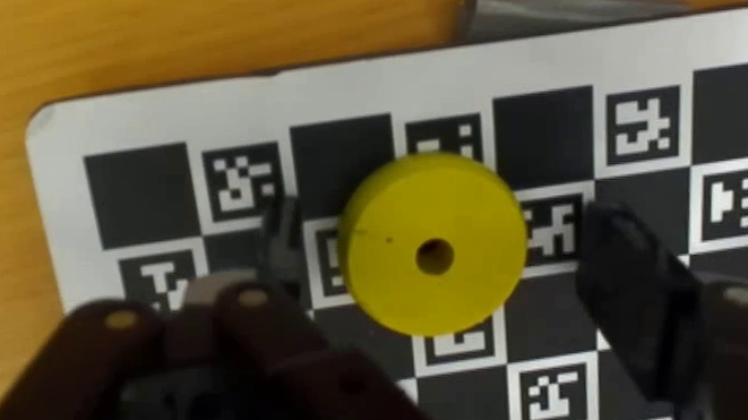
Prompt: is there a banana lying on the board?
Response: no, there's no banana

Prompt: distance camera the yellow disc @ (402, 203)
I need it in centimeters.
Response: 15.7

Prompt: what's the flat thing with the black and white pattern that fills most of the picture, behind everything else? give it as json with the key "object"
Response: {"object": "checkerboard marker board"}

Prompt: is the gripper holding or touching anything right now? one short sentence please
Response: no, its fingers are open on either side of a yellow disc but don't seem to be touching it.

